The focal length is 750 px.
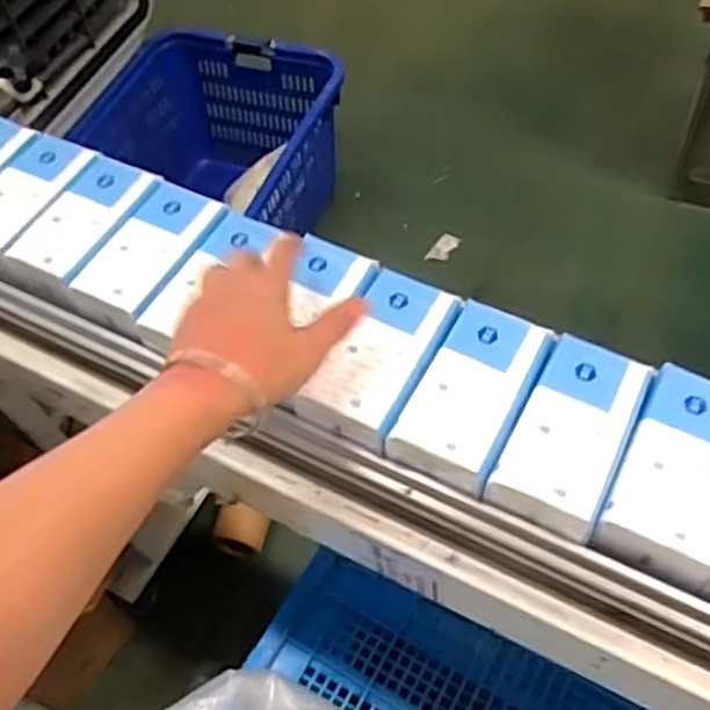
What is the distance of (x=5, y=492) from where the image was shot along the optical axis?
0.326 metres

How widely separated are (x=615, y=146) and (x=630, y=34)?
0.386m

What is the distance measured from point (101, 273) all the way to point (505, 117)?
1.969 metres

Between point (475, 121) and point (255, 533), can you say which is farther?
point (475, 121)

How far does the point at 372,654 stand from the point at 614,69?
6.562ft

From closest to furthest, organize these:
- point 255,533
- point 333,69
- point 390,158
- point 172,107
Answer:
point 255,533 → point 333,69 → point 172,107 → point 390,158

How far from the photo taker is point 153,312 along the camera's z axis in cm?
53.6

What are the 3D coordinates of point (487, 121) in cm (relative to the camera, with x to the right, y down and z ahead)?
(40.5, -71.2, 229.2)

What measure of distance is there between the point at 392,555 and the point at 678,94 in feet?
6.659

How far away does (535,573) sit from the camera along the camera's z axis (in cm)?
49.8

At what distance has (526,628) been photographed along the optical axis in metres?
0.528

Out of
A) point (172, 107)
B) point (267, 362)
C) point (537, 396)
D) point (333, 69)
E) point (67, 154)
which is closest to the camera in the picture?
point (267, 362)

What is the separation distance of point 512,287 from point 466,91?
0.869 meters

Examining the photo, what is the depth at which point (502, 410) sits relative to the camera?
1.538 ft

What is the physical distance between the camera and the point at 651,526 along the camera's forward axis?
0.423m

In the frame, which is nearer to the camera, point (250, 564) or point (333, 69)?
point (250, 564)

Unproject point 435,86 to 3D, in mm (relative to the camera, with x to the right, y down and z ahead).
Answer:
(251, -837, 2345)

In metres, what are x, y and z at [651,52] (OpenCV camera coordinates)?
(0.876, -0.893, 2.223)

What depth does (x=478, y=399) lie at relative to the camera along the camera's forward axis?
47.3 cm

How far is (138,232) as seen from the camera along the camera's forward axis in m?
0.576

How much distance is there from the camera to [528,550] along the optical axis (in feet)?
1.600

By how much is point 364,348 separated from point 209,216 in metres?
0.178

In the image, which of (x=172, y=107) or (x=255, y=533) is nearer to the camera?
(x=255, y=533)
